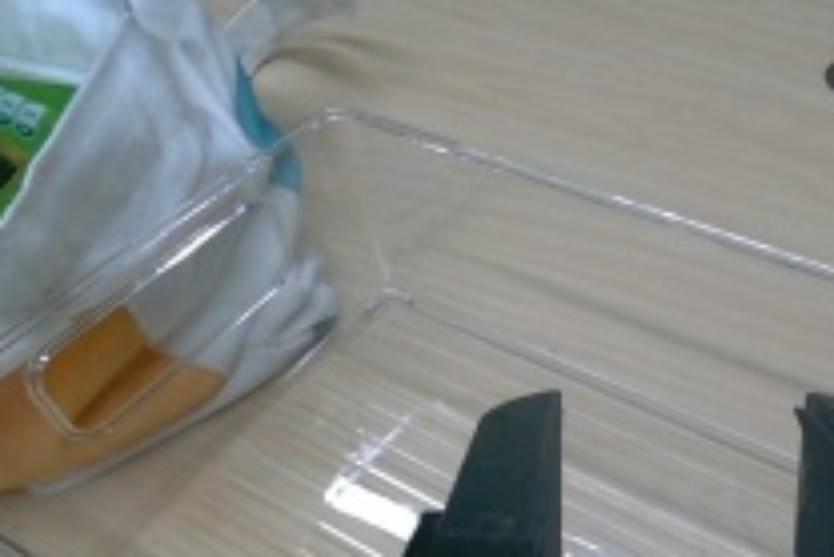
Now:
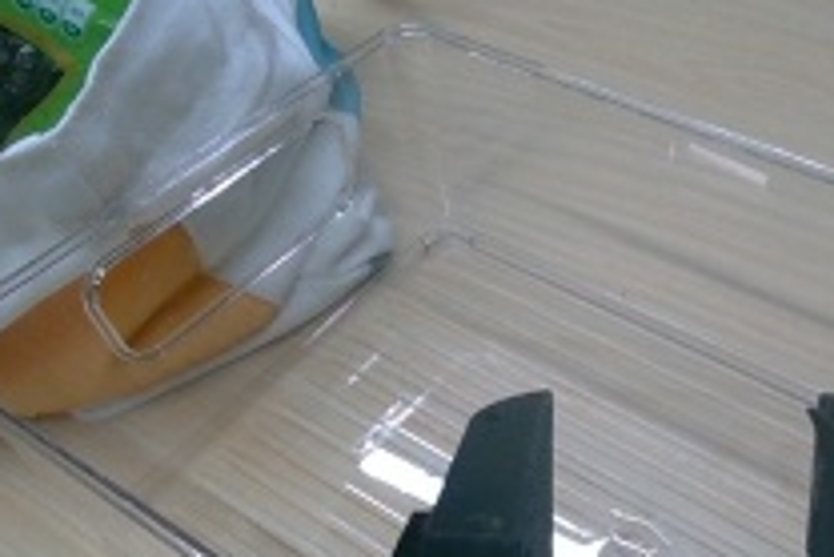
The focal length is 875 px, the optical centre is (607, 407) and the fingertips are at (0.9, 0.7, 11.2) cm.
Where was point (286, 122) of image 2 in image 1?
[226, 202]
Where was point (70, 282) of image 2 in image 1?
[14, 370]
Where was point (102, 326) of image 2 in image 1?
[46, 409]
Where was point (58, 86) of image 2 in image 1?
[9, 181]
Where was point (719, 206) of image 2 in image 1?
[647, 258]
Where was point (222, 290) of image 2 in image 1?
[169, 363]
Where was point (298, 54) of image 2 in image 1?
[233, 141]
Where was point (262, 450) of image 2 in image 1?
[212, 516]
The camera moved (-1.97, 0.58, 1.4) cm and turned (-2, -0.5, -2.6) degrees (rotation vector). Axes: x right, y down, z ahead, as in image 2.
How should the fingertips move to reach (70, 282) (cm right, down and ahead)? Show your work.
In image 1: (14, 370)
Lens distortion: small
Corrected for the turn = (14, 370) rotated by (2, 0.5, 2.6) degrees = (27, 313)
Parallax in x = 27 - 70 = -43 px
Pixels from centre = 27 - 607 = -580 px
Depth = (focal length * move right - pixels from centre * move ahead) / parallax = (875 * (-1.97) - (-580) * 1.4) / (-43) = (-1723.75 - (-812)) / (-43) = -911.75 / (-43) = 21.2 cm
Right of the camera ≈ -13.2 cm
Down from the camera ≈ -3.1 cm
Offset = (right, down, depth) - fingertips = (-13.2, -3.1, 21.2) - (0.9, 0.7, 11.2) = (-14.1, -3.8, 10.0) cm
Between the fingers? no
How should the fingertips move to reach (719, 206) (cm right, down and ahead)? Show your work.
In image 1: (647, 258)
Lens distortion: small
Corrected for the turn = (647, 258) rotated by (2, 0.5, 2.6) degrees = (662, 228)
Parallax in x = 662 - 719 = -57 px
Pixels from centre = 662 - 607 = 55 px
Depth = (focal length * move right - pixels from centre * move ahead) / parallax = (875 * (-1.97) - 55 * 1.4) / (-57) = (-1723.75 - 77) / (-57) = -1800.75 / (-57) = 31.6 cm
Right of the camera = (x - centre x) * depth / focal length = (719 - 607) * 31.6 / 875 = 4.0 cm
Down from the camera = (y - centre y) * depth / focal length = (206 - 407) * 31.6 / 875 = -7.3 cm
Offset = (right, down, depth) - fingertips = (4.0, -7.3, 31.6) - (0.9, 0.7, 11.2) = (3.1, -8.0, 20.4) cm
Between the fingers? no
